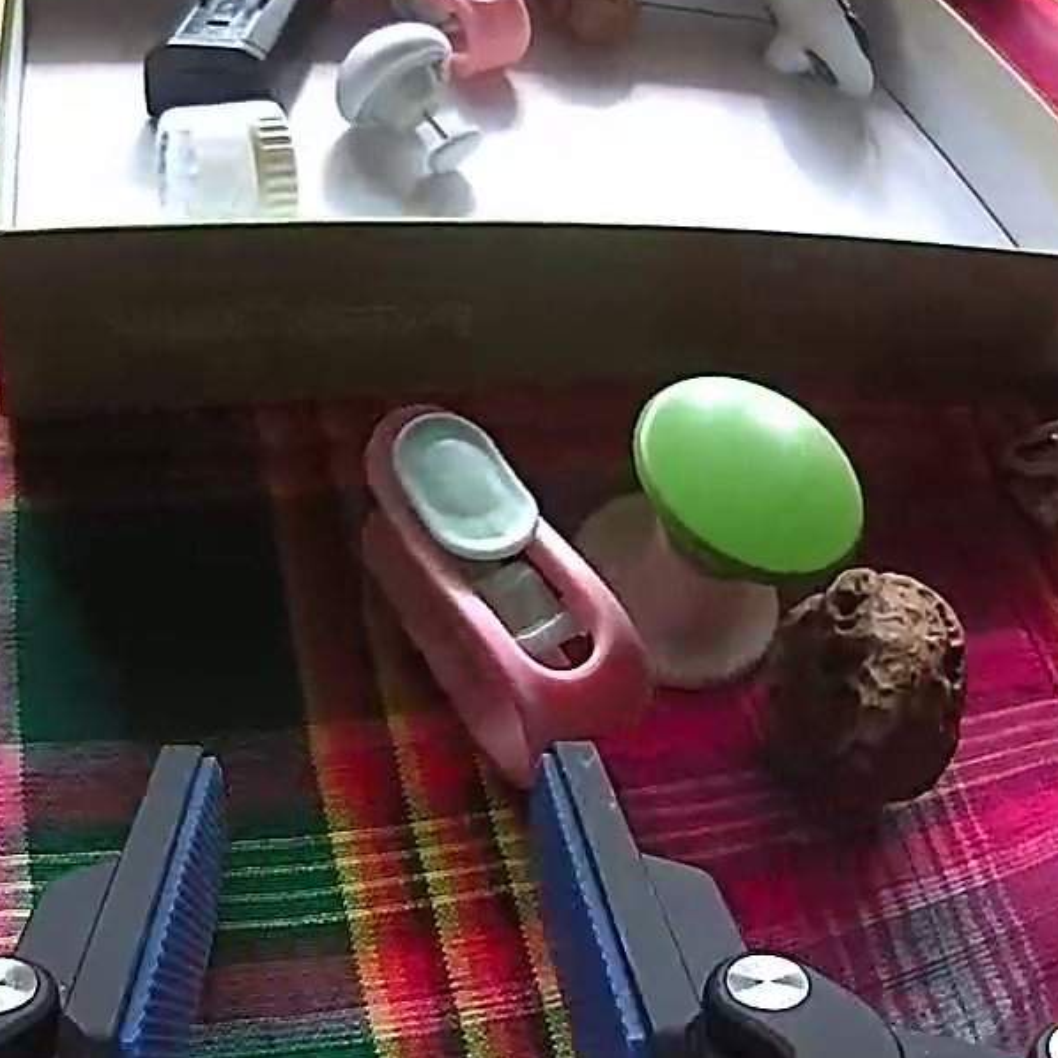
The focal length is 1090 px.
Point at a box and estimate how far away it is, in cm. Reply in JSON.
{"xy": [673, 241], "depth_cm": 15.6}
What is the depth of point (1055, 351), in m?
0.202
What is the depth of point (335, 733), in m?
0.138
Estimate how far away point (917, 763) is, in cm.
12.7
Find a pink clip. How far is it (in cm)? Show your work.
Position in the image: (515, 697)
Edge pixels: (389, 416), (588, 738)
Span in the image = √((588 − 389)² + (738 − 416)²) = 379 px
Real span ≈ 4.8 cm
Distance from the camera = focal length × real span ÷ span in the image = 1090 × 4.8 ÷ 379 = 13.8 cm
